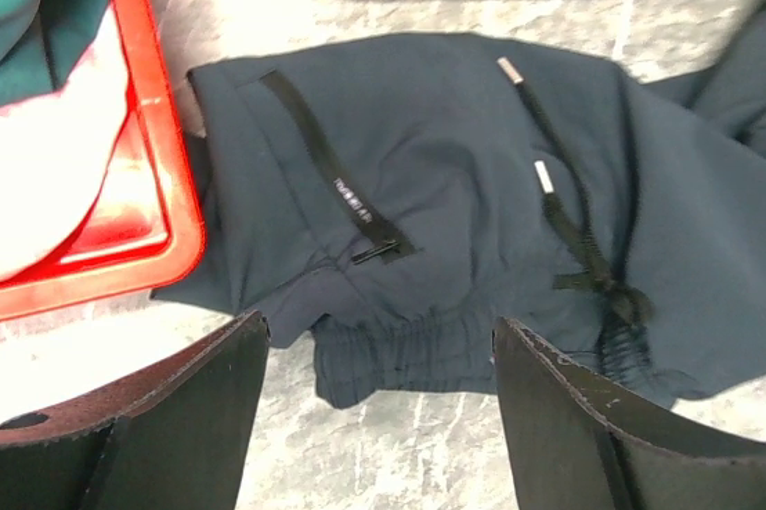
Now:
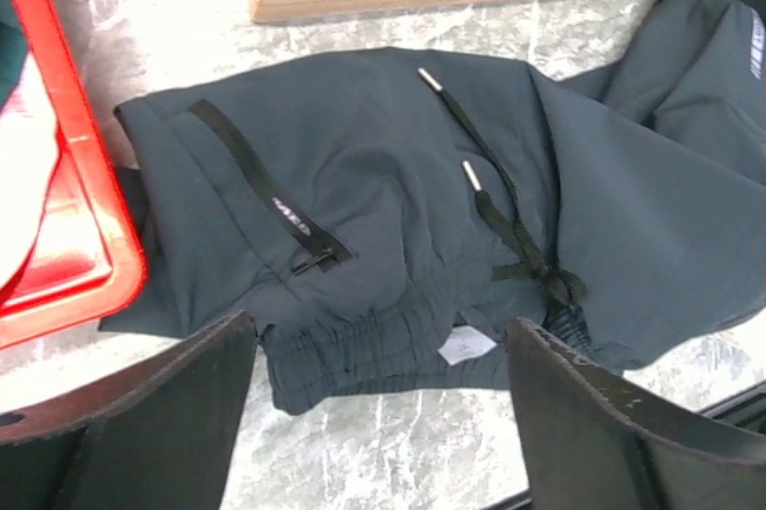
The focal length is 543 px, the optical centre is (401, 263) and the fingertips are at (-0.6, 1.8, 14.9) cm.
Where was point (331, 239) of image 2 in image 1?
[393, 230]
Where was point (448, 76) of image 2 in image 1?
[530, 69]
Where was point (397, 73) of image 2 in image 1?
[477, 61]
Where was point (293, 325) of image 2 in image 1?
[349, 317]
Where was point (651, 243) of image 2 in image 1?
[732, 269]
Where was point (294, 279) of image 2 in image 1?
[353, 268]
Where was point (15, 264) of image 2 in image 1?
[74, 223]
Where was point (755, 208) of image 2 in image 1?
out of view
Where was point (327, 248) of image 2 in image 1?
[390, 239]
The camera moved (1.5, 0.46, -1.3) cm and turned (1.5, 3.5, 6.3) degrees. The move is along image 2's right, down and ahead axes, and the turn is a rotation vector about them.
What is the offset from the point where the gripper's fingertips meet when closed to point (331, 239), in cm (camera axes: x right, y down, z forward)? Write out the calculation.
Same point in image 1: (393, 230)
Lens distortion: small
With the camera's turn undone = (393, 230) rotated by (-1.5, -3.5, -6.3) degrees = (357, 247)
Disparity in x = 357 - 331 = 26 px
Pixels from centre = 357 - 401 = -44 px
Depth = (focal length × move right - pixels from centre × move ahead) / disparity = (543 × 1.5 - (-44) × (-1.3)) / 26 = (814.5 - 57.2) / 26 = 757.3 / 26 = 29.1 cm
Right of the camera = (x - centre x) × depth / focal length = (331 - 401) × 29.1 / 543 = -3.8 cm
Down from the camera = (y - centre y) × depth / focal length = (239 - 263) × 29.1 / 543 = -1.3 cm
Offset = (right, down, depth) - fingertips = (-3.8, -1.3, 29.1) - (-0.6, 1.8, 14.9) = (-3.2, -3.1, 14.2) cm
Is that point where the fingertips would close? no
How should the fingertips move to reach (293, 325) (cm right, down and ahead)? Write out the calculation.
Same point in image 1: (349, 317)
Lens distortion: small
With the camera's turn undone = (349, 317) rotated by (-1.5, -3.5, -6.3) degrees = (322, 339)
Disparity in x = 322 - 293 = 29 px
Pixels from centre = 322 - 401 = -79 px
Depth = (focal length × move right - pixels from centre × move ahead) / disparity = (543 × 1.5 - (-79) × (-1.3)) / 29 = (814.5 - 102.7) / 29 = 711.8 / 29 = 24.5 cm
Right of the camera = (x - centre x) × depth / focal length = (293 - 401) × 24.5 / 543 = -4.9 cm
Down from the camera = (y - centre y) × depth / focal length = (325 - 263) × 24.5 / 543 = 2.8 cm
Offset = (right, down, depth) - fingertips = (-4.9, 2.8, 24.5) - (-0.6, 1.8, 14.9) = (-4.3, 1.0, 9.6) cm
Is that point where the fingertips would close? no
